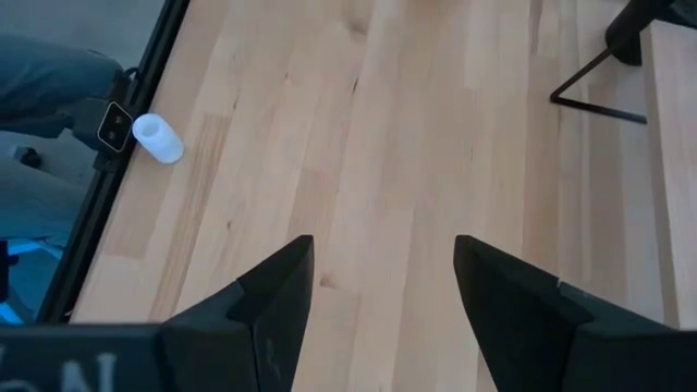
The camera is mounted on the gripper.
[request] Compute the depth of pixel (187, 267) in camera coordinates. Answer in cm. Leave out the unit.
[reply] 37.5
[request] I'd like the distance from the camera to pixel (352, 241). Answer in cm. Leave out the unit.
[reply] 40.5
[request] Pixel (410, 146): more than 20 centimetres from the lens or not? True or false?
[reply] true
[request] Tell me: pixel (326, 358) or pixel (277, 332), which is nearer the camera?
[reply] pixel (277, 332)
[request] Estimate depth: pixel (71, 27). Answer in cm. Leave out the unit.
[reply] 122.4
